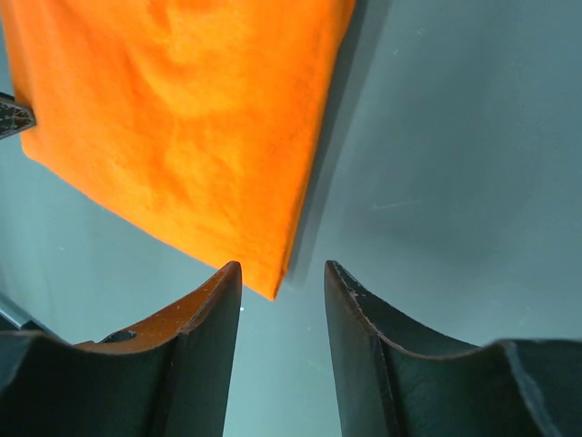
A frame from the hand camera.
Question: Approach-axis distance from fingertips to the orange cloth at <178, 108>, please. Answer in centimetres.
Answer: 7.1 cm

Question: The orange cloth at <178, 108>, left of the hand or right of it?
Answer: left

